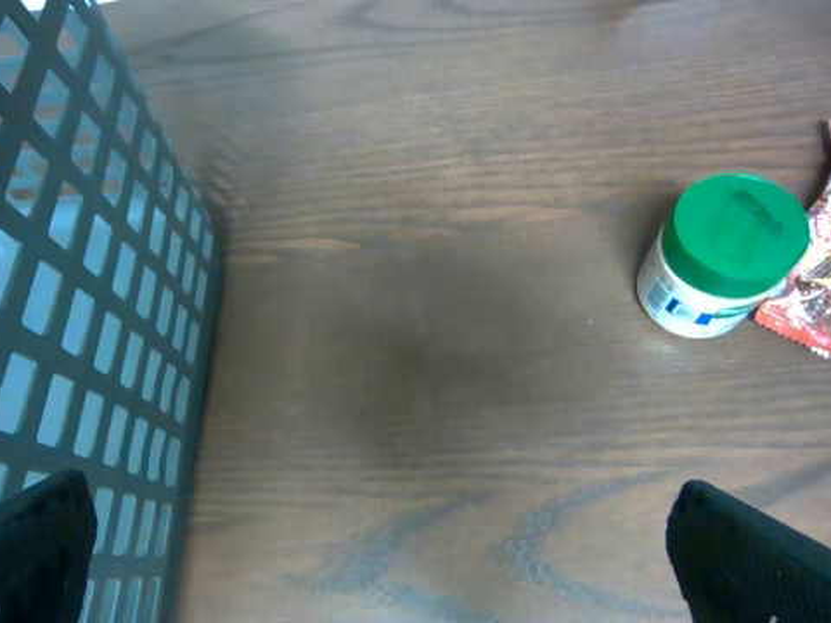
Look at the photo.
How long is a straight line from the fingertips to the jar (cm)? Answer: 26.6 cm.
